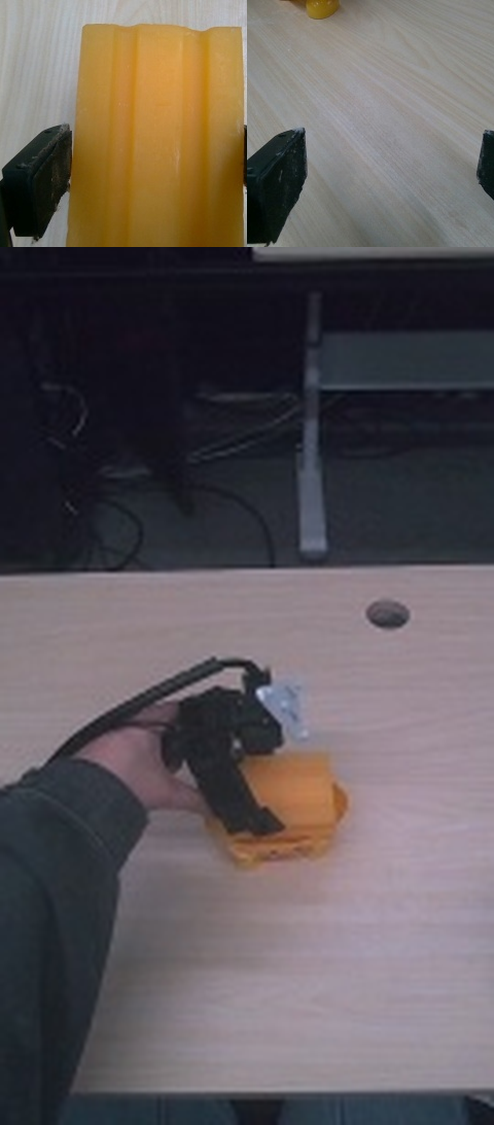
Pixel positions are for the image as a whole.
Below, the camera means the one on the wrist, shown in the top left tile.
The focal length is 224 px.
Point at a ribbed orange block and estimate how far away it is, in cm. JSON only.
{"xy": [158, 134], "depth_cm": 9.1}
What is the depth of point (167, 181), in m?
0.089
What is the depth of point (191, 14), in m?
0.187
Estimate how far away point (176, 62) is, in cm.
9.4
